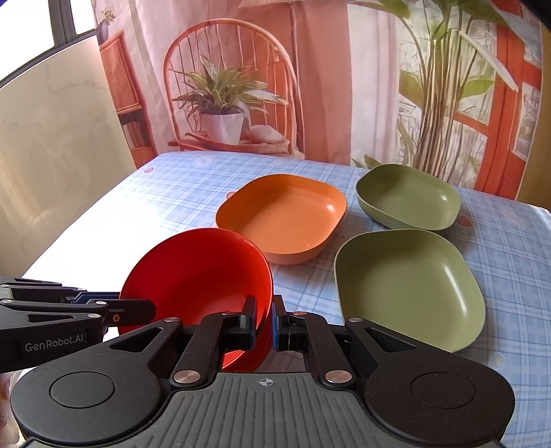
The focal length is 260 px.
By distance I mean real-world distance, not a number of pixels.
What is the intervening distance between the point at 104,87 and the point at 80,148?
0.278m

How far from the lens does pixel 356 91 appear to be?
0.417 m

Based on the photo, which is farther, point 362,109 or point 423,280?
point 362,109

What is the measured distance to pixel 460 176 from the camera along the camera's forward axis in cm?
39.9

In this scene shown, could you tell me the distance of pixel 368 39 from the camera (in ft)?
1.082

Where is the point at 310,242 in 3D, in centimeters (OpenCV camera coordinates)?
(5.3, 0.1, 30.1)

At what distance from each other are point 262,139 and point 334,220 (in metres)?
0.370

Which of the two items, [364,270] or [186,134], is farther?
[186,134]

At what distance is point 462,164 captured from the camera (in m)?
0.382

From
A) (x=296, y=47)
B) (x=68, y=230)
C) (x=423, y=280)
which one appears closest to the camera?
(x=423, y=280)

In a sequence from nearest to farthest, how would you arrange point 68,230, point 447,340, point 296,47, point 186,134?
point 447,340
point 296,47
point 68,230
point 186,134

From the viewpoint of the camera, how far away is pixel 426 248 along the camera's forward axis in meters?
0.247

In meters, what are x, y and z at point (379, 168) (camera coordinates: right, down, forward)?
(0.176, -0.112, 0.360)

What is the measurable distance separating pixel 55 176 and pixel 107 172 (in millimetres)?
252

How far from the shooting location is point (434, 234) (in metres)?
0.240

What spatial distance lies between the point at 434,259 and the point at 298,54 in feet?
1.447

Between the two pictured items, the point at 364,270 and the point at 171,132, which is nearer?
the point at 364,270

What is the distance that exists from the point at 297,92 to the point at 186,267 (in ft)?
1.470

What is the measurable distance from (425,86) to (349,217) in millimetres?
306

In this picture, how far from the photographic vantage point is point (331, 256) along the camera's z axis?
0.931 feet

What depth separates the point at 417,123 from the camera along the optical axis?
39.2cm

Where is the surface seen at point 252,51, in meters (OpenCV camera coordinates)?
(-0.027, -0.405, 0.444)

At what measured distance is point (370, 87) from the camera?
398mm
